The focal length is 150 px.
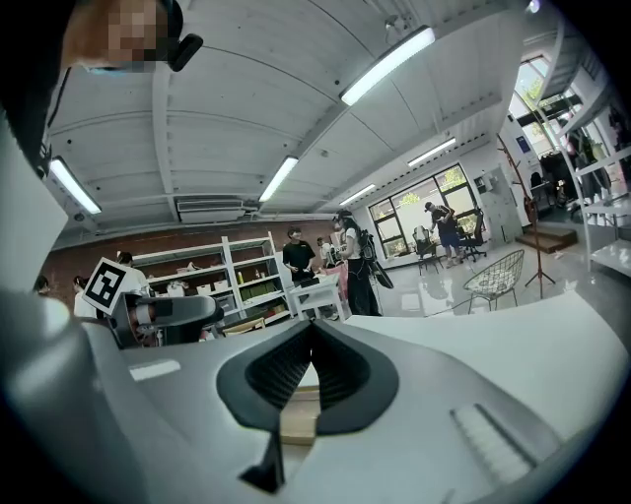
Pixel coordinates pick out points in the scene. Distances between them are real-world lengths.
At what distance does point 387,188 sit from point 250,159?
13.934 ft

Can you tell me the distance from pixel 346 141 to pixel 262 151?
1.440 metres

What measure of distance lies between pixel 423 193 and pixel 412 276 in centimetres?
262.4

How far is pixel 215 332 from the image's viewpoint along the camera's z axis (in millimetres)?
2014

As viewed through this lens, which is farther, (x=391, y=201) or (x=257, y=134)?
(x=391, y=201)

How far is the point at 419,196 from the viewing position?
3.944 metres

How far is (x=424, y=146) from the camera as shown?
8.544 ft

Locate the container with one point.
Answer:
(297,416)

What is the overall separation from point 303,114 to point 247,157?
3.503 feet

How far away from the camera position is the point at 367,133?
83.98 inches

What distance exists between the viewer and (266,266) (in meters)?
3.567

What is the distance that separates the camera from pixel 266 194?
2618 millimetres

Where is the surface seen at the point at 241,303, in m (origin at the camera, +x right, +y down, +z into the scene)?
(-1.317, 1.028, 2.501)

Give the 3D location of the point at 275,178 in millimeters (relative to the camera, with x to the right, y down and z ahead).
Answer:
(-600, -1121, 2251)

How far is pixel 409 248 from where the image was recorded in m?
4.346

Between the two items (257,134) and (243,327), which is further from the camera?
(257,134)

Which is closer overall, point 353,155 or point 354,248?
point 354,248

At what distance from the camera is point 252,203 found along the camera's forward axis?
11.119 feet
